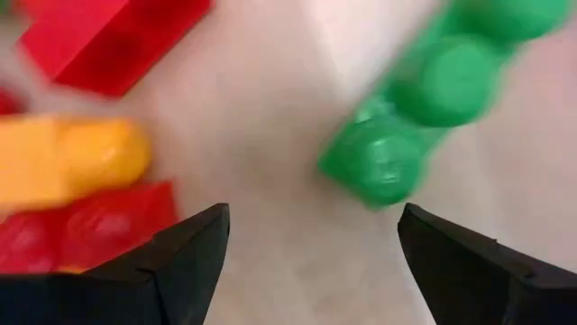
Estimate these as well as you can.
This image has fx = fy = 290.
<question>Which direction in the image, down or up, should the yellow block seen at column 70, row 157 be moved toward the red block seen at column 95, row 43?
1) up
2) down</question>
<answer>1) up</answer>
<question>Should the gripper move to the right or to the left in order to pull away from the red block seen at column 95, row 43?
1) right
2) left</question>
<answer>1) right</answer>
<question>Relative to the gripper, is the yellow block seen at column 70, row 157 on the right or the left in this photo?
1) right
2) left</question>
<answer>2) left</answer>
